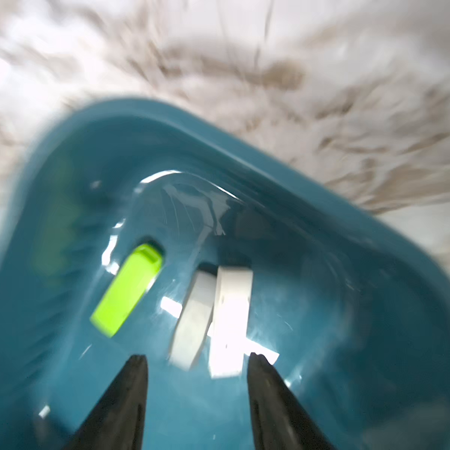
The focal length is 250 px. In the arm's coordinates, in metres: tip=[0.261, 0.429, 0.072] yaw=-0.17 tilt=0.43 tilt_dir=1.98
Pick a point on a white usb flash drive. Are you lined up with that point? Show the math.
White usb flash drive: pixel (230, 323)
Spot straight below the gripper: (220, 315)
Offset right in the image ≈ 0.006 m
Offset up in the image ≈ -0.004 m
Image right, in the arm's axes = (cos(yaw), sin(yaw)) = (cos(-0.17), sin(-0.17)) = (0.986, -0.169)
Image up, in the arm's axes = (-sin(yaw), cos(yaw)) = (0.169, 0.986)
Move = offset right · image right + offset up · image up = 0.006 · (0.986, -0.169) + (-0.004) · (0.169, 0.986) = (0.005, -0.005) m
Goal = tip + move = (0.261, 0.429) + (0.005, -0.005) = (0.266, 0.424) m
Length of the move = √(0.005² + (-0.005)²) = 0.007 m
Lined up (within 0.02 m)? 0.007 < 0.02, so yes
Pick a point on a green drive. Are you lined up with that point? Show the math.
Green drive: pixel (126, 291)
Spot straight below the gripper: (220, 315)
Offset right in the image ≈ -0.056 m
Offset up in the image ≈ 0.008 m
Image right, in the arm's axes = (cos(yaw), sin(yaw)) = (cos(-0.17), sin(-0.17)) = (0.986, -0.169)
Image up, in the arm's axes = (-sin(yaw), cos(yaw)) = (0.169, 0.986)
Move = offset right · image right + offset up · image up = -0.056 · (0.986, -0.169) + 0.008 · (0.169, 0.986) = (-0.054, 0.017) m
Goal = tip + move = (0.261, 0.429) + (-0.054, 0.017) = (0.207, 0.446) m
Length of the move = √((-0.054)² + 0.017²) = 0.057 m
Lined up (within 0.02 m)? 0.057 ≥ 0.02, so no
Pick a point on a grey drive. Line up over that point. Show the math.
Grey drive: pixel (192, 316)
Spot straight below the gripper: (220, 315)
Offset right in the image ≈ -0.017 m
Offset up in the image ≈ -0.004 m
Image right, in the arm's axes = (cos(yaw), sin(yaw)) = (cos(-0.17), sin(-0.17)) = (0.986, -0.169)
Image up, in the arm's axes = (-sin(yaw), cos(yaw)) = (0.169, 0.986)
Move = offset right · image right + offset up · image up = -0.017 · (0.986, -0.169) + (-0.004) · (0.169, 0.986) = (-0.017, -0.001) m
Goal = tip + move = (0.261, 0.429) + (-0.017, -0.001) = (0.244, 0.428) m
Length of the move = √((-0.017)² + (-0.001)²) = 0.017 m
Lined up already (within 0.02 m)? 0.017 < 0.02, so yes
